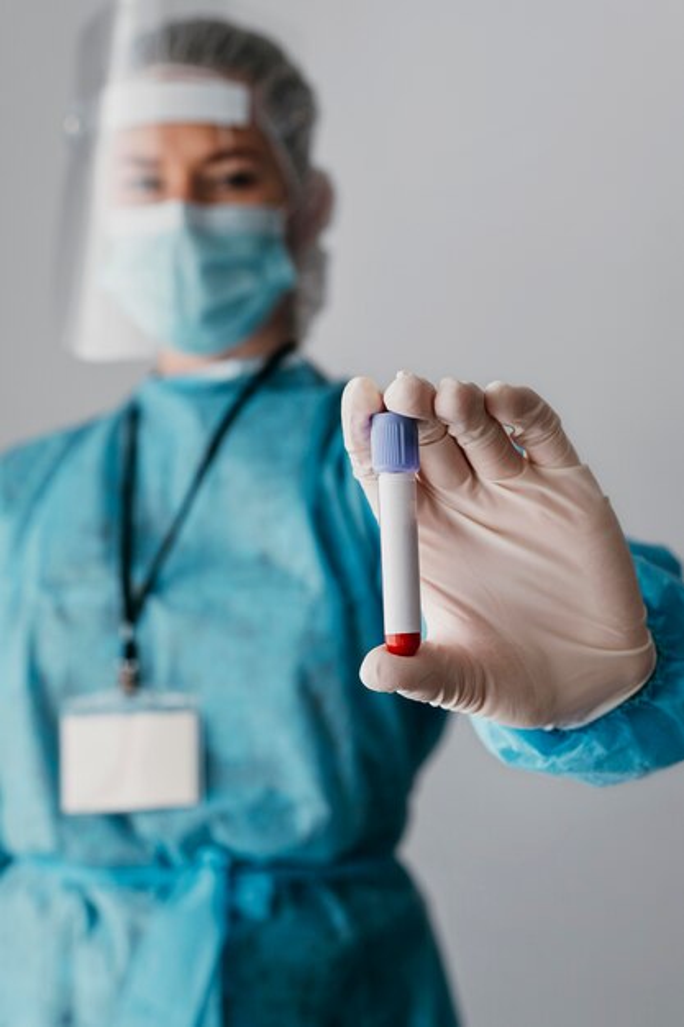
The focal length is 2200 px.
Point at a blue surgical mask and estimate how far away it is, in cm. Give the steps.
Position in the image: (197, 271)
Opposite edges: (104, 269), (296, 274)
Apparent span = sqrt((296 - 104)**2 + (274 - 269)**2) = 192 px
Real span ~ 15.5 cm
Depth = focal length * real span / apparent span = 2200 * 15.5 / 192 = 177.6 cm
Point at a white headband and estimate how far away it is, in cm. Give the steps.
Position in the image: (174, 104)
Opposite edges: (100, 107), (250, 102)
Apparent span = sqrt((250 - 100)**2 + (107 - 102)**2) = 150 px
Real span ~ 12.1 cm
Depth = focal length * real span / apparent span = 2200 * 12.1 / 150 = 177.5 cm
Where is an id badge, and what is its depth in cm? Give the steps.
Position in the image: (130, 753)
Opposite edges: (59, 762), (200, 745)
Apparent span = sqrt((200 - 59)**2 + (762 - 745)**2) = 142 px
Real span ~ 10.6 cm
Depth = focal length * real span / apparent span = 2200 * 10.6 / 142 = 164.2 cm
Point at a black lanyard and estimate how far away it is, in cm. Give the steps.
Position in the image: (177, 524)
Opposite edges: (118, 678), (286, 343)
Apparent span = sqrt((286 - 118)**2 + (678 - 343)**2) = 375 px
Real span ~ 28.3 cm
Depth = focal length * real span / apparent span = 2200 * 28.3 / 375 = 166.0 cm
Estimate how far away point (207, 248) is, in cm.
176.4
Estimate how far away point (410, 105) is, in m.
1.62
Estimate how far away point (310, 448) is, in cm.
169.9
